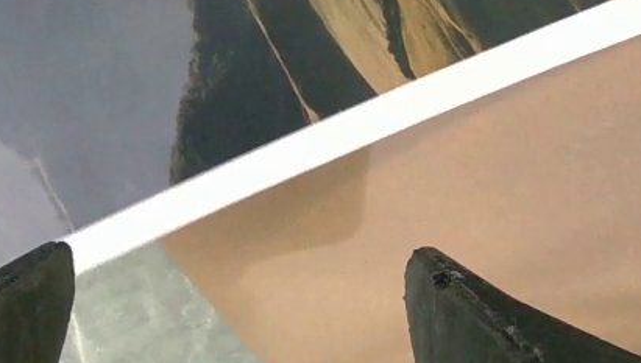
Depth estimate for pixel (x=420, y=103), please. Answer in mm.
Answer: 257 mm
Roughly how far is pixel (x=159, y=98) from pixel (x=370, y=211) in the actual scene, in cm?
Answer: 10.0 cm
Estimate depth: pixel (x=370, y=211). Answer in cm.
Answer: 28.2 cm
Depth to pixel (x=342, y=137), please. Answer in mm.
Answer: 270 mm
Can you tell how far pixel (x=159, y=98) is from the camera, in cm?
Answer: 28.1 cm
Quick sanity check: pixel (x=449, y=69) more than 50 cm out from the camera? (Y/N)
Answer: N
